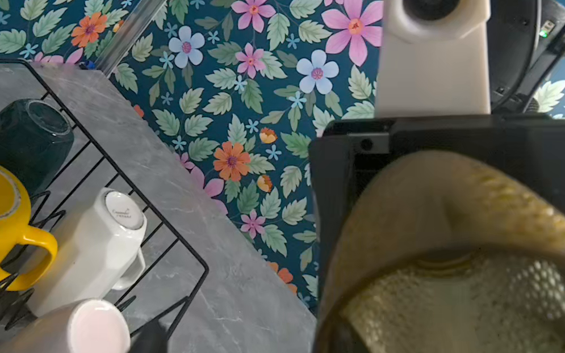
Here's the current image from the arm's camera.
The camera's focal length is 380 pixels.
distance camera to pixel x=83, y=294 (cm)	35.1
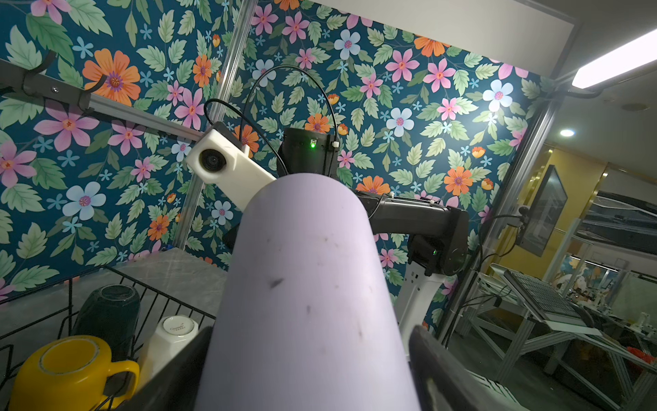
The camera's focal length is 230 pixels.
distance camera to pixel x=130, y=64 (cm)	51.1
